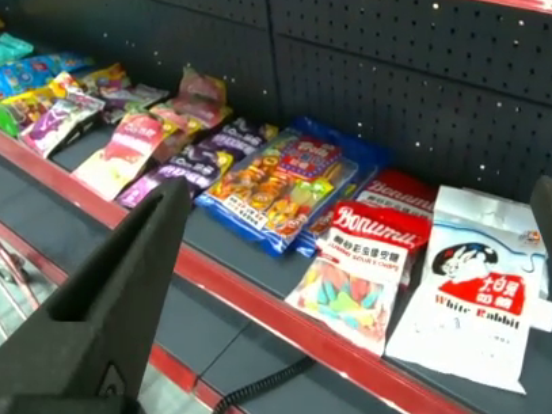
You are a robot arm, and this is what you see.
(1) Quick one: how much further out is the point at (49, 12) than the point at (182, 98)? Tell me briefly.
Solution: Approximately 7.8 inches.
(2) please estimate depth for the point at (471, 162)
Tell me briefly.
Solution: 23.5 inches or so.
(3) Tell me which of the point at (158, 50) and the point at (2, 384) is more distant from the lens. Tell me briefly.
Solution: The point at (158, 50) lies farther out.
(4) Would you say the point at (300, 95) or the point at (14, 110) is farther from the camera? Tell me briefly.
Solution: Probably the point at (14, 110).
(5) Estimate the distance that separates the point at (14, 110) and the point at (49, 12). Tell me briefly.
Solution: Estimated: 12.9 inches.
